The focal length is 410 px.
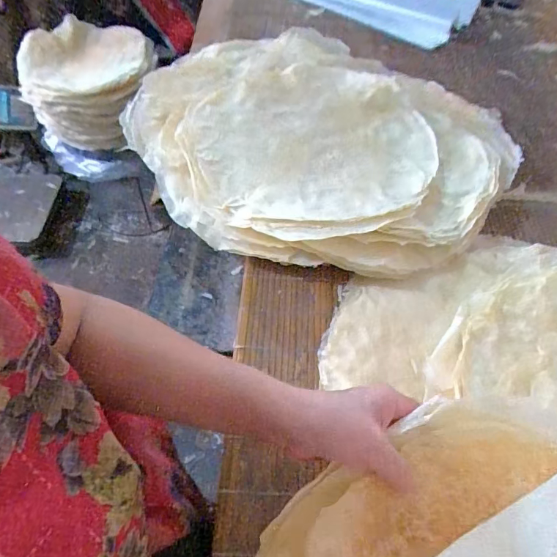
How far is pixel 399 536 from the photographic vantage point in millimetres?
289

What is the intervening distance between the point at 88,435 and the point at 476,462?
0.873ft

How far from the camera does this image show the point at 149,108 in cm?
64.2

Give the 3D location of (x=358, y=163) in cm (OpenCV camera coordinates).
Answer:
(11.5, -16.6, 59.5)

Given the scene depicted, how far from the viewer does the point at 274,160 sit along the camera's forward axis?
580mm

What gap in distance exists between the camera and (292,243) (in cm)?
49.3

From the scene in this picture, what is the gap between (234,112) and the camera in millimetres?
621

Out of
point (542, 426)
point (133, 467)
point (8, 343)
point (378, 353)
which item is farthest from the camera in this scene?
point (378, 353)

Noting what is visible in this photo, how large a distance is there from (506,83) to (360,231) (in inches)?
20.50

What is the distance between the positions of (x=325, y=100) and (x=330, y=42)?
0.17 metres

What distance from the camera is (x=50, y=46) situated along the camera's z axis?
1220 millimetres

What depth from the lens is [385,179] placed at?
57.0 cm

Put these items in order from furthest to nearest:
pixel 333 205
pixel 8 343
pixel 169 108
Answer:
pixel 169 108, pixel 333 205, pixel 8 343

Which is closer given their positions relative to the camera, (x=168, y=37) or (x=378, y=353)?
(x=378, y=353)

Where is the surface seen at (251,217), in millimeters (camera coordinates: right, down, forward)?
(-34, -76, 510)

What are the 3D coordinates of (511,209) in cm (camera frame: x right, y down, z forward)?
(33.1, -9.8, 58.3)

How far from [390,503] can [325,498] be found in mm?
49

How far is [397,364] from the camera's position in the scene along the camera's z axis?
1.502ft

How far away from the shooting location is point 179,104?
0.64m

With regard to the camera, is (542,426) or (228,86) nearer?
(542,426)

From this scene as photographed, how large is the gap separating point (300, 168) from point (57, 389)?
1.422ft

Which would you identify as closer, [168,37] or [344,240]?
[344,240]

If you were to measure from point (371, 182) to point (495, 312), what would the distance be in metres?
0.23
